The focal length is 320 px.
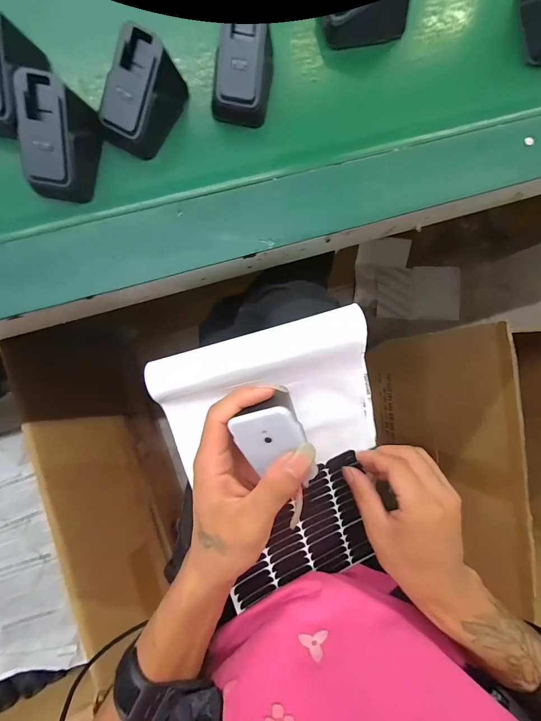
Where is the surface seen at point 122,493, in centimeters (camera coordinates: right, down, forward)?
(-29.0, 26.1, 62.2)

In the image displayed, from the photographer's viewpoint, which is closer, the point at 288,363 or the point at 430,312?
the point at 288,363

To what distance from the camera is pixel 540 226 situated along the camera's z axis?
0.840 metres

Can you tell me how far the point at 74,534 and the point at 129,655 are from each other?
35.6 cm

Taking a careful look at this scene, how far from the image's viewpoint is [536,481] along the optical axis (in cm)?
73.1

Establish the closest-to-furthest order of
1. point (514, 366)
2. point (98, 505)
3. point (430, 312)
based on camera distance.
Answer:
point (514, 366), point (98, 505), point (430, 312)

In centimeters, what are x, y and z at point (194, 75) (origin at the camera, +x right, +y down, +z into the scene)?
(-5.9, -22.2, 24.7)

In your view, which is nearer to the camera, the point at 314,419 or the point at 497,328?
the point at 314,419

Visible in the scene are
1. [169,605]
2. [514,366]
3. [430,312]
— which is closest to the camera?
[169,605]

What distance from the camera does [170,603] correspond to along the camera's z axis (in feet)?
0.747

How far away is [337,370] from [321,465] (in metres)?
0.100

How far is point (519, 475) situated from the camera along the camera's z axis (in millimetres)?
437

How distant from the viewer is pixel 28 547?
1.795 feet

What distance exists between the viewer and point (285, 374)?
0.829ft

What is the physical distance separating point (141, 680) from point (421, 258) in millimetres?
1117

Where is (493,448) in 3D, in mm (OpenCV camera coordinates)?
(335, 132, 477)

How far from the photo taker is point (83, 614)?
0.499 meters

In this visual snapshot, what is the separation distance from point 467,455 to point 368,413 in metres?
0.343

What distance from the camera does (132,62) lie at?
21.6cm

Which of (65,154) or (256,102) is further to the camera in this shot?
(256,102)

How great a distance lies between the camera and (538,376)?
2.404 feet

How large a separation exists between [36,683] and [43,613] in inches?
5.22

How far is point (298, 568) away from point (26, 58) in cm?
47.0
